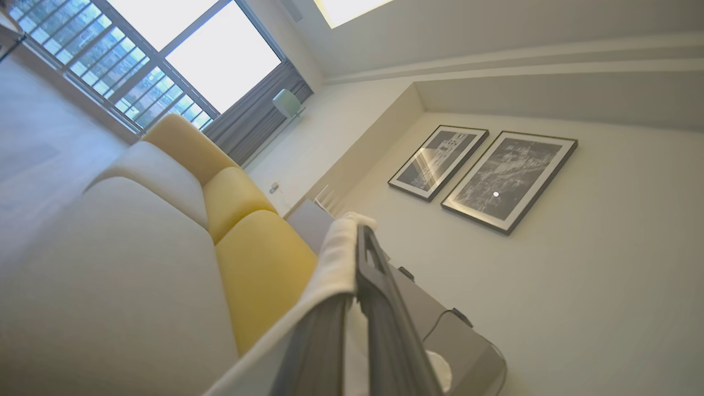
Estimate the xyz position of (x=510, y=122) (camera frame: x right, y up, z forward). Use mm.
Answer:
(1002, 557, 1687)

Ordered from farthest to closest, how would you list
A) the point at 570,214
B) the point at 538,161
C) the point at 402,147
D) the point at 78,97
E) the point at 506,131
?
1. the point at 78,97
2. the point at 402,147
3. the point at 506,131
4. the point at 538,161
5. the point at 570,214

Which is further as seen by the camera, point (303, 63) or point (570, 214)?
point (303, 63)

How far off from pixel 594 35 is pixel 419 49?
120.3cm

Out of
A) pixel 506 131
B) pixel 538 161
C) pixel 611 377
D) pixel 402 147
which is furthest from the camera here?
pixel 402 147

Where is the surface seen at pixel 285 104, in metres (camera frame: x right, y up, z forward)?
(-0.760, 1.201, 3.054)

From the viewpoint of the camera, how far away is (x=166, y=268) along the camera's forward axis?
85.2cm

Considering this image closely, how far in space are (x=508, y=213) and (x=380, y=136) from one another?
3.899 feet

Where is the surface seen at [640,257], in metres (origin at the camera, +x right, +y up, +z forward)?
(1.035, -0.171, 0.919)

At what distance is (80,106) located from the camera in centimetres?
259.4

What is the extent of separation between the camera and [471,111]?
193.6 centimetres

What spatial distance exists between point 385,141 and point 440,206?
2.814 feet

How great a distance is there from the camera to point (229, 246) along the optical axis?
1414mm

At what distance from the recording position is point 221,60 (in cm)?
322.6

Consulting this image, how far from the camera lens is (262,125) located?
348.3 centimetres

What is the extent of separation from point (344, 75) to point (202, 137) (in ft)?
5.946

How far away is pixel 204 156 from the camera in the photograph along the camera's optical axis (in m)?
2.459

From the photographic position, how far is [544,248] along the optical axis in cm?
112.6

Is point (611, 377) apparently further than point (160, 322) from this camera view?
Yes

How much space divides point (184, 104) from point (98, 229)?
3.016 m

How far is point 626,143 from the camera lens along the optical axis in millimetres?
1194

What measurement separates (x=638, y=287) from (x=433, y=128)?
157.0 centimetres

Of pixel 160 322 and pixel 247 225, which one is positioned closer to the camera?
pixel 160 322
